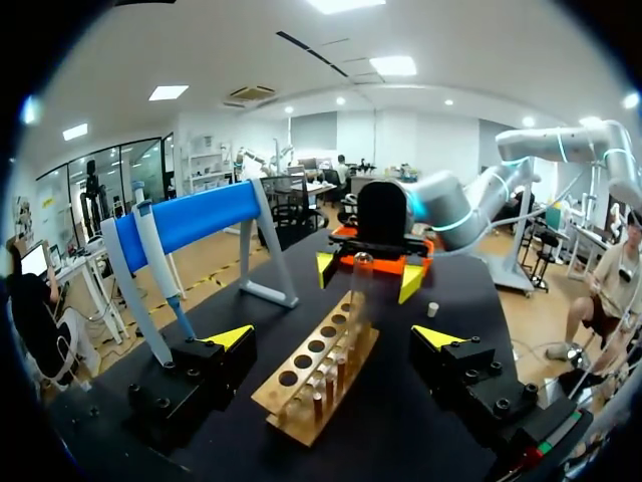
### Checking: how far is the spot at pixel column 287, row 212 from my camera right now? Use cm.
I'd estimate 193.0 centimetres.

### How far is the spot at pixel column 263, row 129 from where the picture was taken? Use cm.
It's about 487.0 centimetres away.

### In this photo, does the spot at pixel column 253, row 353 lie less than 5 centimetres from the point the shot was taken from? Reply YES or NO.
NO

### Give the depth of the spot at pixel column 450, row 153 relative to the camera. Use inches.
Around 156.5 inches.

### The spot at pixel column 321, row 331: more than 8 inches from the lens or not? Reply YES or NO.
YES

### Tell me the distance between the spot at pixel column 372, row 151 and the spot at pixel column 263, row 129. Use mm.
My estimate is 2980 millimetres.

